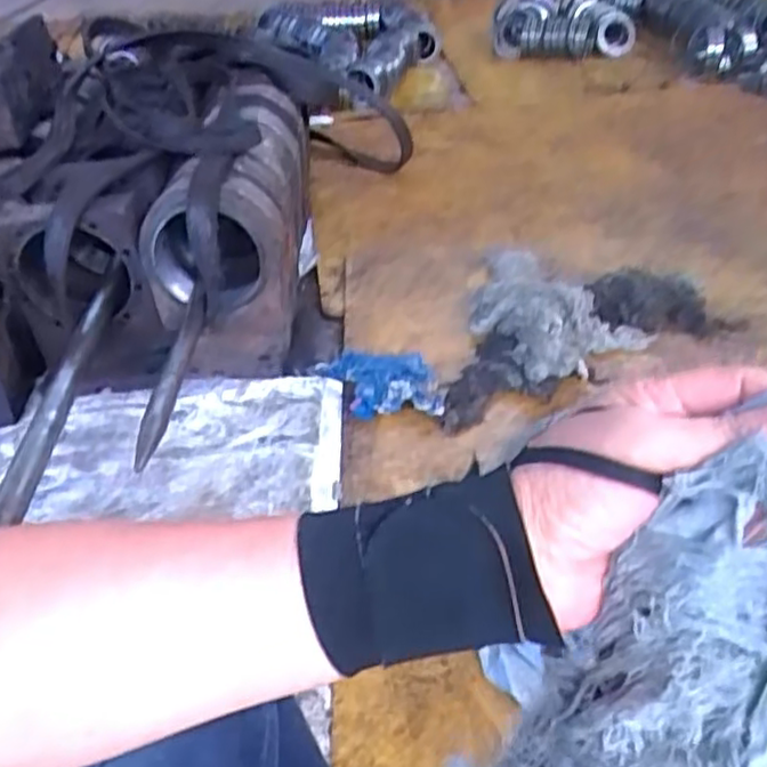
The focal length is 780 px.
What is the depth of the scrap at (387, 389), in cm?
121.8
